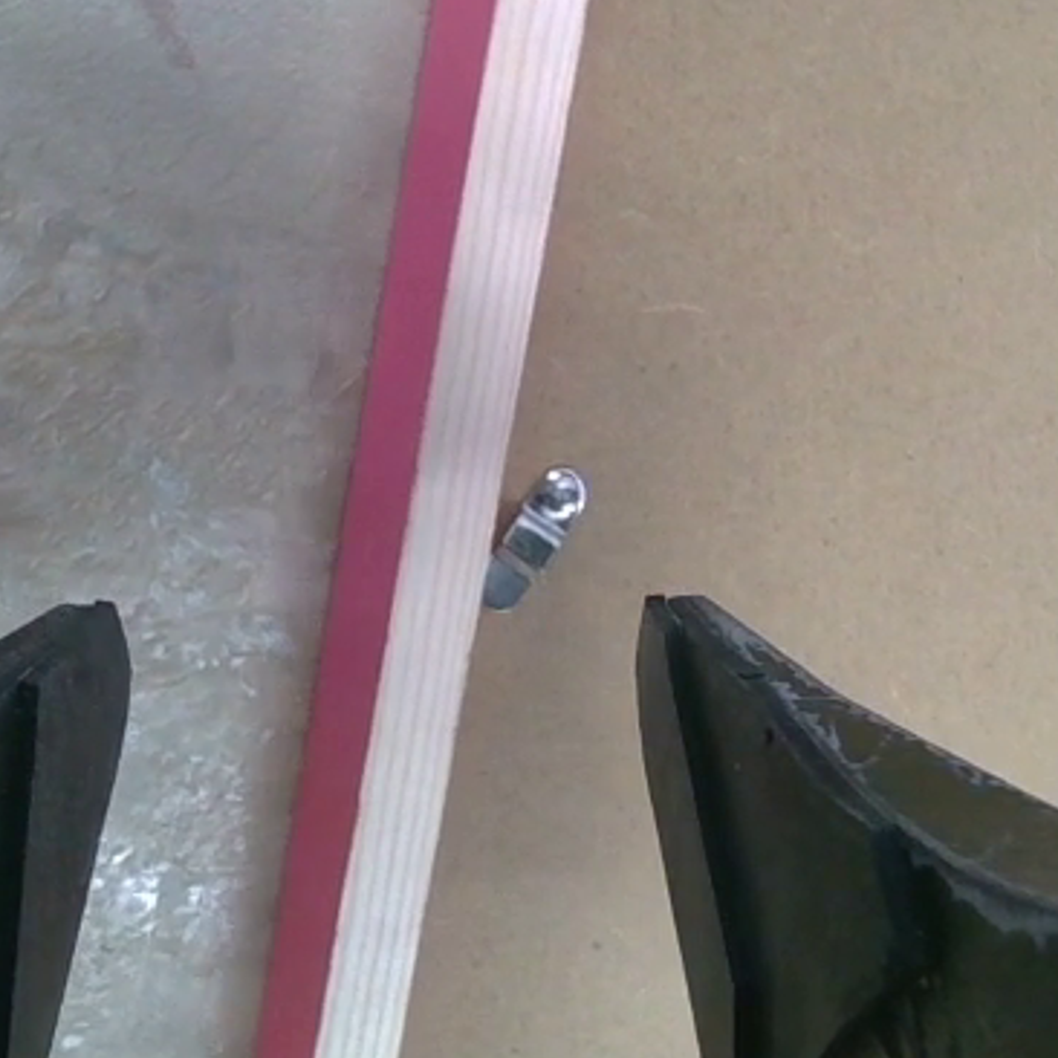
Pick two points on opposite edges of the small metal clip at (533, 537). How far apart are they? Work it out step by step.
Actual size: about 2.4 cm
Edges: (491, 609), (572, 472)
Apparent size = sqrt((572 - 491)^2 + (609 - 472)^2) = 159 px
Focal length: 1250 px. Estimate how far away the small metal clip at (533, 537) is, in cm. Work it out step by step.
Distance from the camera = focal length * actual size / apparent size = 1250 * 2.4 / 159 = 18.9 cm
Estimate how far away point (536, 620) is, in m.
0.193
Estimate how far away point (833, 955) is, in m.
0.086
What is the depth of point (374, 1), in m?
0.179
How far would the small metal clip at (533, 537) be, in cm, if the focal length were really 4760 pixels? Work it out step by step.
Distance from the camera = focal length * actual size / apparent size = 4760 * 2.4 / 159 = 71.8 cm
